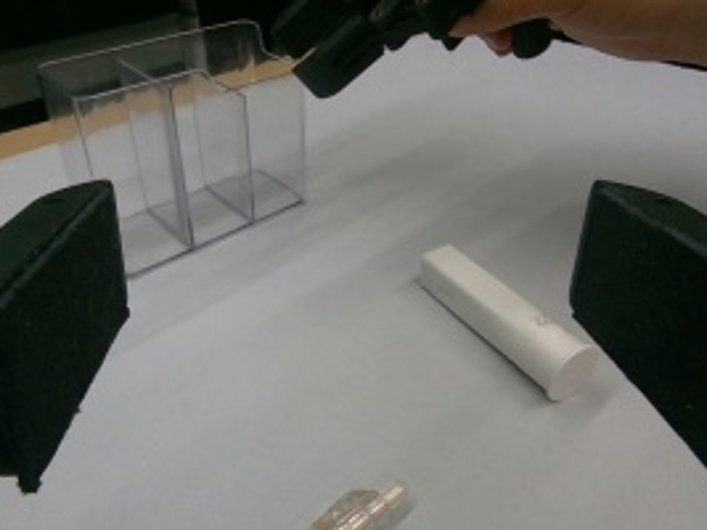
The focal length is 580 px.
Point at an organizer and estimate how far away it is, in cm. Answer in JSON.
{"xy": [176, 107], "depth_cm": 28.0}
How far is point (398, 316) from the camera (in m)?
0.281
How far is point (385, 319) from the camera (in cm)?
28.0
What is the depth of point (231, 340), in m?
0.270
